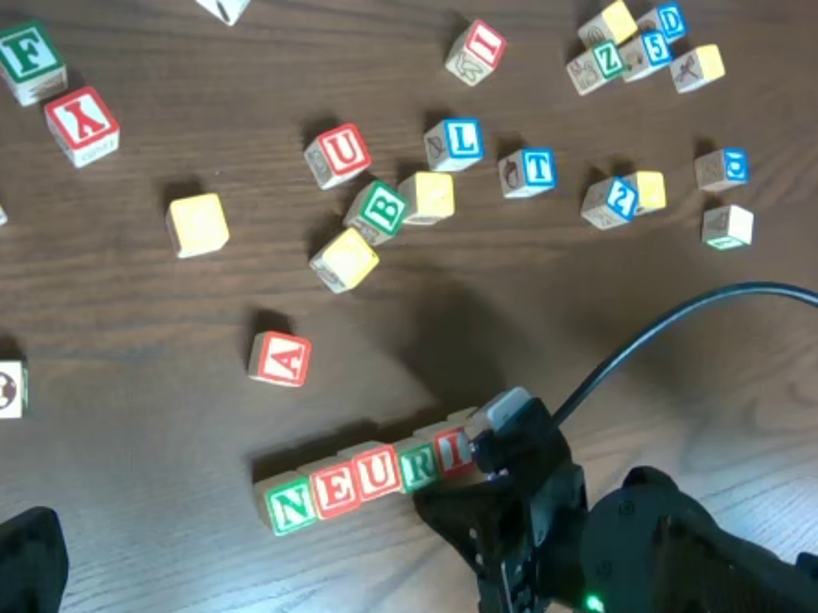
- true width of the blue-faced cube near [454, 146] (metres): 0.04
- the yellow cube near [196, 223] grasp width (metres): 0.03
